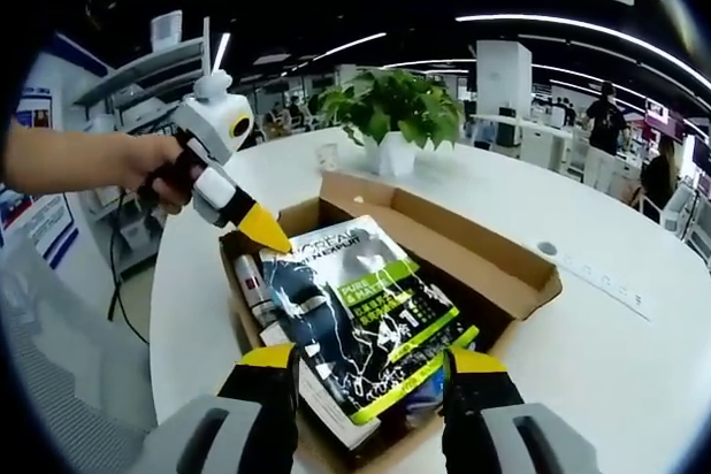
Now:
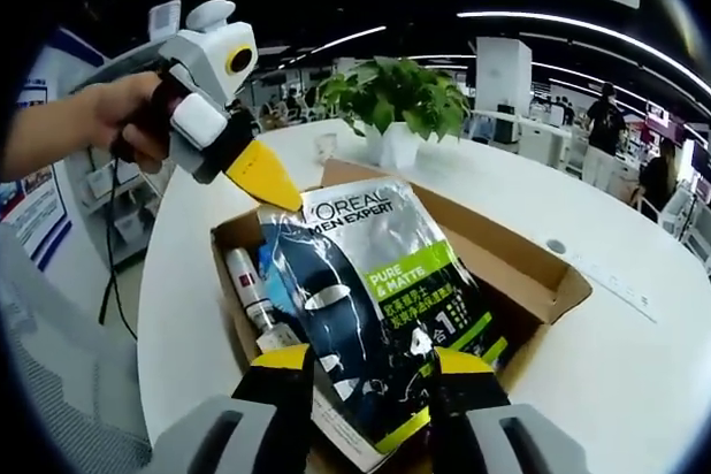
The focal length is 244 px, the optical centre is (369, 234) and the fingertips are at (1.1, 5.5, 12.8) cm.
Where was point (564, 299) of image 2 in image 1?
[541, 297]
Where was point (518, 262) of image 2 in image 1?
[506, 265]
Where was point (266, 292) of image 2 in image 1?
[270, 294]
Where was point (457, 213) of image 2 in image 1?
[447, 219]
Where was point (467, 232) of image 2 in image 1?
[457, 237]
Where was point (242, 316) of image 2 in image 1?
[247, 315]
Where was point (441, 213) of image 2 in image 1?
[432, 219]
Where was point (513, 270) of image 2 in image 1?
[500, 272]
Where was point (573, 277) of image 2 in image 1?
[554, 277]
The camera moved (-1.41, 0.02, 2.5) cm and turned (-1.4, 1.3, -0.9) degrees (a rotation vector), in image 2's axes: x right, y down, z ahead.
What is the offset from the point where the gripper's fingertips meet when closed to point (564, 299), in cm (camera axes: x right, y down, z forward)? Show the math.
In image 1: (541, 297)
Lens distortion: too large to triangulate
Estimated depth ≈ 14.4 cm
Right of the camera ≈ 15.6 cm
Down from the camera ≈ 5.3 cm
Offset = (right, down, depth) − fingertips = (15.6, 5.3, 14.4) − (1.1, 5.5, 12.8) = (14.5, -0.2, 1.6) cm
If I closed now, would that point be between the fingertips? no
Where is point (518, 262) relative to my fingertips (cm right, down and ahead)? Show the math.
In image 1: (506, 265)
Lens distortion: too large to triangulate
Estimated depth ≈ 26.5 cm
Right of the camera ≈ 18.7 cm
Down from the camera ≈ 3.6 cm
Offset = (right, down, depth) − fingertips = (18.7, 3.6, 26.5) − (1.1, 5.5, 12.8) = (17.6, -1.9, 13.7) cm
If I closed now, would that point be between the fingertips? no
